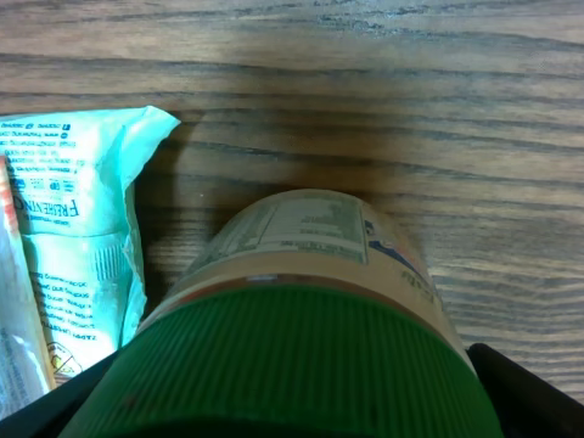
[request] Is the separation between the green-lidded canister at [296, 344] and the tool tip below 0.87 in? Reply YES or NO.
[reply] NO
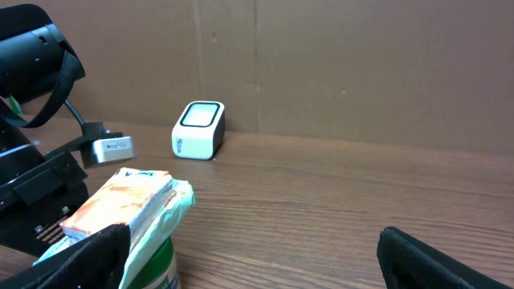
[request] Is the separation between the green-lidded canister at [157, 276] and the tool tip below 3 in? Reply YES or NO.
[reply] NO
